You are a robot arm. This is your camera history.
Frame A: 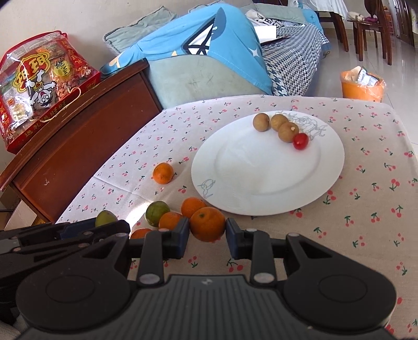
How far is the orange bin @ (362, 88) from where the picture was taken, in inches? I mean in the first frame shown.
17.8in
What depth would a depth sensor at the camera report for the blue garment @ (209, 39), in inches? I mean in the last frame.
13.0in
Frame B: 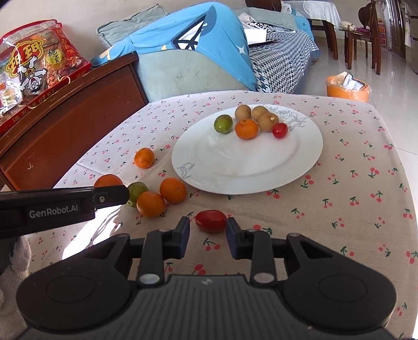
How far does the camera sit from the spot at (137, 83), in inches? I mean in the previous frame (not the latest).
18.6in
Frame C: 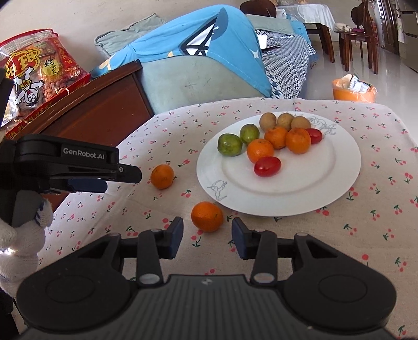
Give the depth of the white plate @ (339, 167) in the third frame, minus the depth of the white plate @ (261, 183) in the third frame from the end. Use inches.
-1.9in
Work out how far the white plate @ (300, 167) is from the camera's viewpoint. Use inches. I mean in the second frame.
7.3in
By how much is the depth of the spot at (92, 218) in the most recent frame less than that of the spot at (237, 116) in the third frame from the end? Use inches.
4.6in
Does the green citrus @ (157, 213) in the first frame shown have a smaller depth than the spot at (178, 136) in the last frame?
yes
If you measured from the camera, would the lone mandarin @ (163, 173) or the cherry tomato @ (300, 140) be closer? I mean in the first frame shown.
the cherry tomato
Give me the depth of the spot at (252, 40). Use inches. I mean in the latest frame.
12.1in
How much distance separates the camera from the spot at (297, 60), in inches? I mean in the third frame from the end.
23.5in
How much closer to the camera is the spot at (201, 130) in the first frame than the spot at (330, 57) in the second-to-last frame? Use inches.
52.7in
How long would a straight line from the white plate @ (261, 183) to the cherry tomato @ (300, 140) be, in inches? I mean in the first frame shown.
3.0in
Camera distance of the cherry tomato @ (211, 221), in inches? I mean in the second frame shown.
6.3in
